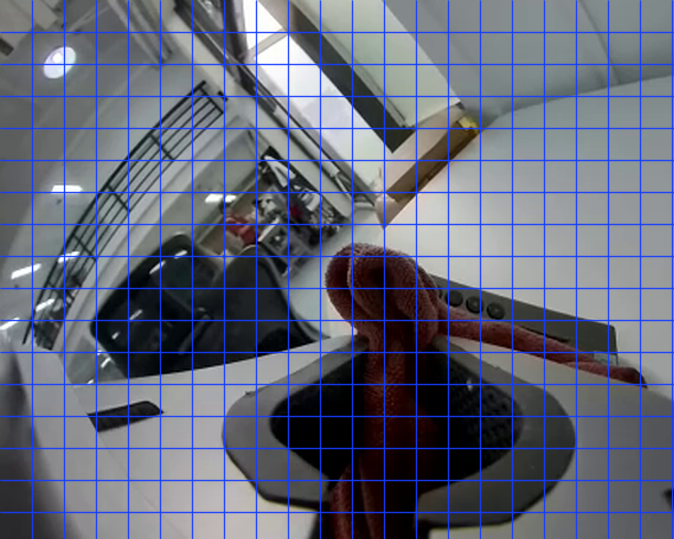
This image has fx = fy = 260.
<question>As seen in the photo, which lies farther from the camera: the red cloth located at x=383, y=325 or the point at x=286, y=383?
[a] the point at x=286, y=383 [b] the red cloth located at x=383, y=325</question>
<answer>b</answer>
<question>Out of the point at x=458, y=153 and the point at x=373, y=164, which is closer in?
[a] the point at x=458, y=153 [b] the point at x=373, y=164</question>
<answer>a</answer>
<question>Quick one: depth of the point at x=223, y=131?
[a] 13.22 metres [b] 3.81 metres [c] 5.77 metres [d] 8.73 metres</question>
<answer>b</answer>
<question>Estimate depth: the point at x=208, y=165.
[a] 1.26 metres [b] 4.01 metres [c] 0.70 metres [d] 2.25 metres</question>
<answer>b</answer>
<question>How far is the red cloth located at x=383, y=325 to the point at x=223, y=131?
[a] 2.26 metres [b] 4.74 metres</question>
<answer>b</answer>
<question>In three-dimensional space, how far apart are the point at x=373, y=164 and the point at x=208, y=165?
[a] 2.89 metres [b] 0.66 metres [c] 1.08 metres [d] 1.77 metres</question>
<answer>a</answer>
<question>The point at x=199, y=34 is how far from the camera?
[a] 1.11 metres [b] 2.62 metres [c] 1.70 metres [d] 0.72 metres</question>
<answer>b</answer>
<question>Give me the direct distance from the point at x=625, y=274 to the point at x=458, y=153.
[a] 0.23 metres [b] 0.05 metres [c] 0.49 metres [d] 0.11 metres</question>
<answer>c</answer>
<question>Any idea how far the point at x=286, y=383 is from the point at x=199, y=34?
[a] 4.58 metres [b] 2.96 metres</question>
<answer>a</answer>
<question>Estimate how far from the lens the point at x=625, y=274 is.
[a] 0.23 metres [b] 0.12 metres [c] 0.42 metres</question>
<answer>b</answer>
